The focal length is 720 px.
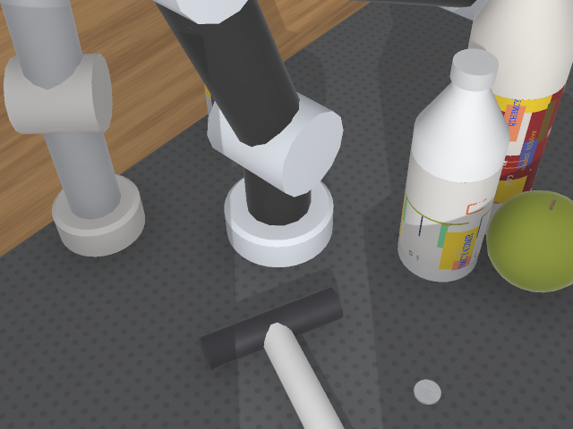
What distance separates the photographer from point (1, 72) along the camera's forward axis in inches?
25.87

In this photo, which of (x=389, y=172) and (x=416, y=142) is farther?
(x=389, y=172)

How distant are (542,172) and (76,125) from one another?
1.399 ft

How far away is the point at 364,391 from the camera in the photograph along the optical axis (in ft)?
1.753

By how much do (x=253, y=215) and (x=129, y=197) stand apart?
11.2 cm

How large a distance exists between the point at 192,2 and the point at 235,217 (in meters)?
0.264

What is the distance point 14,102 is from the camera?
0.513m

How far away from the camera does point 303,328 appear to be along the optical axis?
0.553 metres

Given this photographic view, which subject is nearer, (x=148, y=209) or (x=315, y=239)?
(x=315, y=239)

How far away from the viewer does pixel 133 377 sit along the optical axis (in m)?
0.547

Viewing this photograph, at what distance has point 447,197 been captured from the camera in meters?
0.527

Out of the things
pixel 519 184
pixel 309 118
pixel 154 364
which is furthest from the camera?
pixel 519 184

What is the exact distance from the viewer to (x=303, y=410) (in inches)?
19.74

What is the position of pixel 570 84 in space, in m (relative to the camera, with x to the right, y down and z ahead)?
(0.305, -0.140, 0.773)

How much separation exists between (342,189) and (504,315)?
7.42 inches

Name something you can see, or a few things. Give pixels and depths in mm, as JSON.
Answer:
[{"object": "hammer", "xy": [283, 350], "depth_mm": 530}, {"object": "coin", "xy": [427, 391], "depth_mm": 530}, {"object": "bottle", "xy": [454, 172], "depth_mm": 507}]

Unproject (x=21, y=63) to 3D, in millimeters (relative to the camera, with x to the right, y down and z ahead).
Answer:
(-186, -106, 505)

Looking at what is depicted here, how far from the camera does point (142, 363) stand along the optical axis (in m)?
0.555
